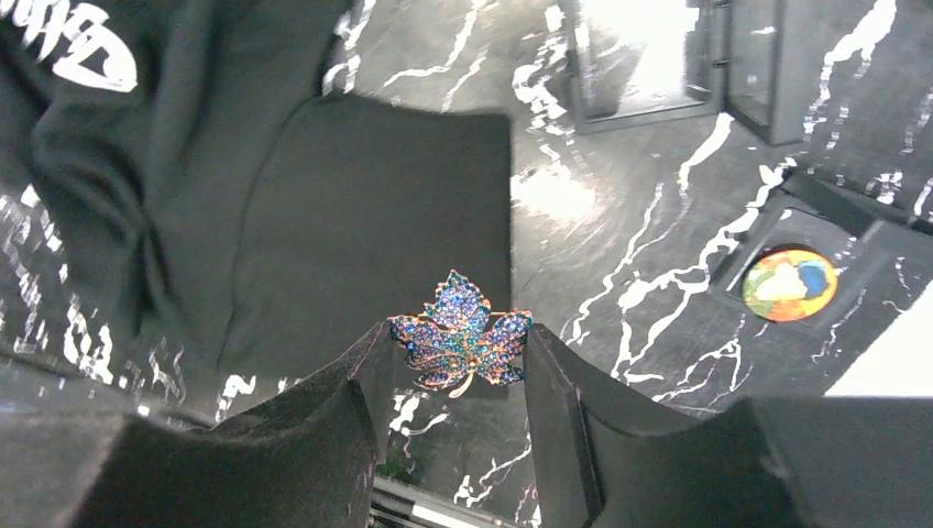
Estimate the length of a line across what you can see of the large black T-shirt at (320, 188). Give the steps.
Real size ≈ 27.3 cm
Edges: (36, 188), (507, 188)
Size in pixels = 507 − 36 = 471 px
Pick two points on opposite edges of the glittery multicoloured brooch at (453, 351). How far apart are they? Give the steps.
Real size ≈ 3.1 cm
Edges: (433, 389), (483, 298)
Size in pixels = √((483 − 433)² + (389 − 298)²) = 104 px
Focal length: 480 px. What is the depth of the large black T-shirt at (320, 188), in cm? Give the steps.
Depth = focal length × real size / size in pixels = 480 × 27.3 / 471 = 27.8 cm
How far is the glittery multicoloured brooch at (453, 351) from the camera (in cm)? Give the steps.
Depth = focal length × real size / size in pixels = 480 × 3.1 / 104 = 14.3 cm
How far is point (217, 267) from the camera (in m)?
0.32
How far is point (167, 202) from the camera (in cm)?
29.6
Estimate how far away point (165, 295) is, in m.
0.33
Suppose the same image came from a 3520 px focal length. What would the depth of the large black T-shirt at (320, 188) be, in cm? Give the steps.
Depth = focal length × real size / size in pixels = 3520 × 27.3 / 471 = 204.0 cm
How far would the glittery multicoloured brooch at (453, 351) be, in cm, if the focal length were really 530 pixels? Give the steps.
Depth = focal length × real size / size in pixels = 530 × 3.1 / 104 = 15.8 cm
